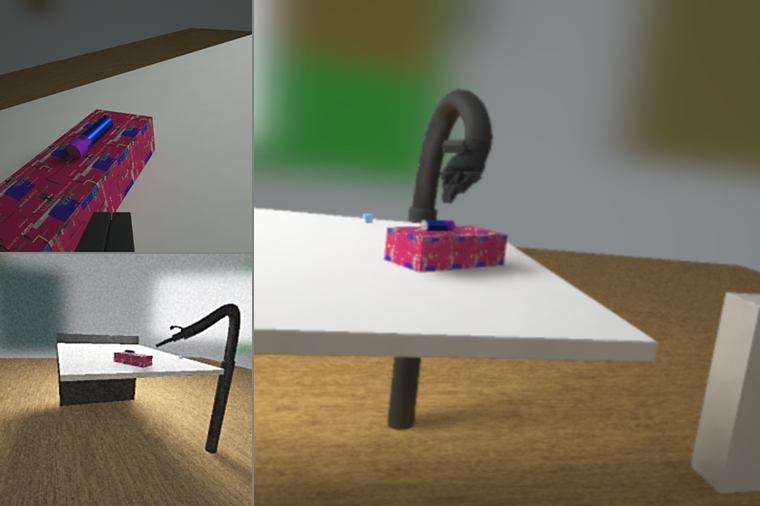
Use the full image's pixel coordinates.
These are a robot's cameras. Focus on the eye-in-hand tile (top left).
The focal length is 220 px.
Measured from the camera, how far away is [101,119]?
28.4 cm

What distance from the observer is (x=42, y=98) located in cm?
62.0

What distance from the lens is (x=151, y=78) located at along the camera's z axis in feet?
2.110

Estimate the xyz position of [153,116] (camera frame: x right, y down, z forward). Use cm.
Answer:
(5.6, -2.0, 44.5)

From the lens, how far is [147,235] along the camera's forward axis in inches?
8.95

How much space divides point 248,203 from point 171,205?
0.284 feet

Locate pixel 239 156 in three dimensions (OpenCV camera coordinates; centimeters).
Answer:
(16.5, 4.4, 30.9)

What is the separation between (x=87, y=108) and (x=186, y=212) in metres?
0.349

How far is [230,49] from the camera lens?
79.6 centimetres

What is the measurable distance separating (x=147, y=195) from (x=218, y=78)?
433 millimetres

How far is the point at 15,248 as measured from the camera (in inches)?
6.61

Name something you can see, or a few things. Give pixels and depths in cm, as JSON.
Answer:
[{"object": "box", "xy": [63, 189], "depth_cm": 21.5}, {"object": "battery", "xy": [89, 137], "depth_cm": 25.7}]

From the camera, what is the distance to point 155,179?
0.294m

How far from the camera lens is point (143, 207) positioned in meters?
0.258
